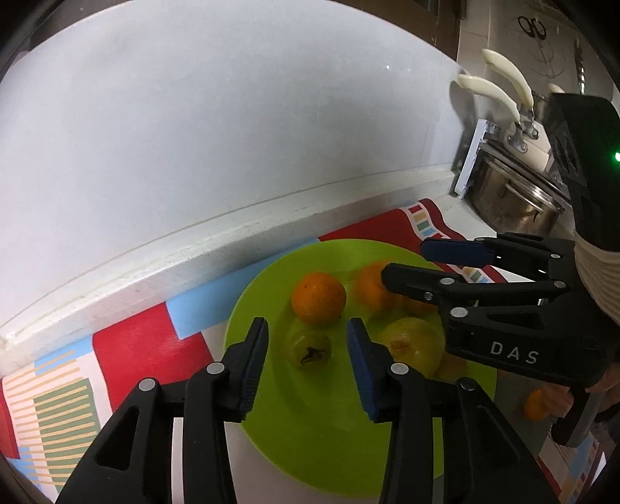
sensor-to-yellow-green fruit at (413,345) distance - 12.7cm
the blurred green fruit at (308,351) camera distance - 14.4cm
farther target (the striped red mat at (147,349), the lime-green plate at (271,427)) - The striped red mat
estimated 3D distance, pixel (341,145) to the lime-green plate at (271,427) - 23.7cm
